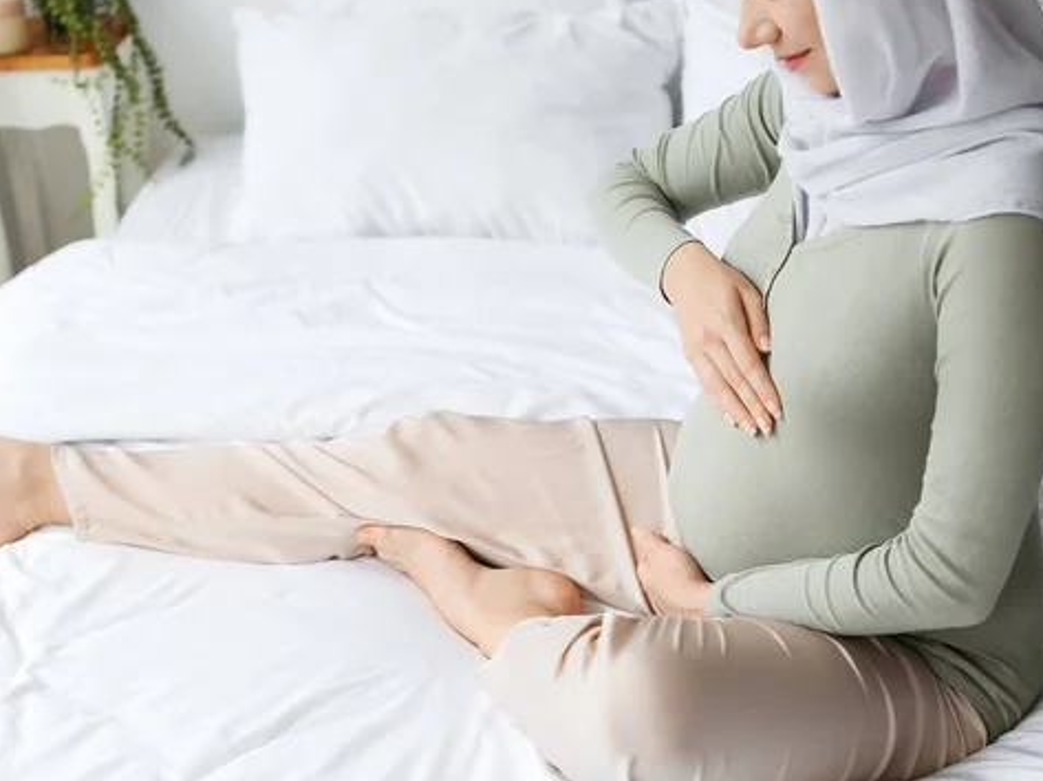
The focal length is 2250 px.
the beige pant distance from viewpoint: 206 cm
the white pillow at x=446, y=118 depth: 315 cm
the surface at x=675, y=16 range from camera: 329 cm
